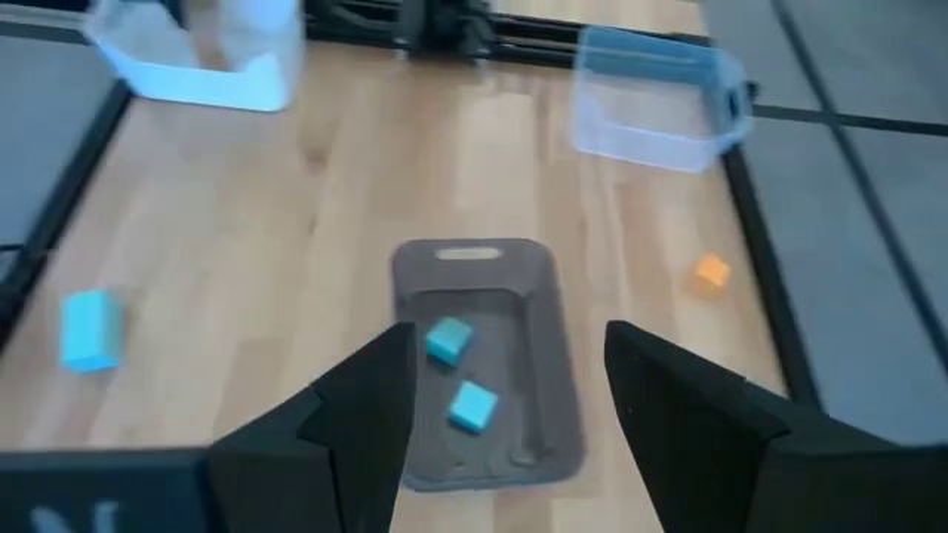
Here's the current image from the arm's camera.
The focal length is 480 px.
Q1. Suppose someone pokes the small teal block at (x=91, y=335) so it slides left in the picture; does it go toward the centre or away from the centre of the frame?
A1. away from the centre

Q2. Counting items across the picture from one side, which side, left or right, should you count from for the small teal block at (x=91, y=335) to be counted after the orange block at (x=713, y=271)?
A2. right

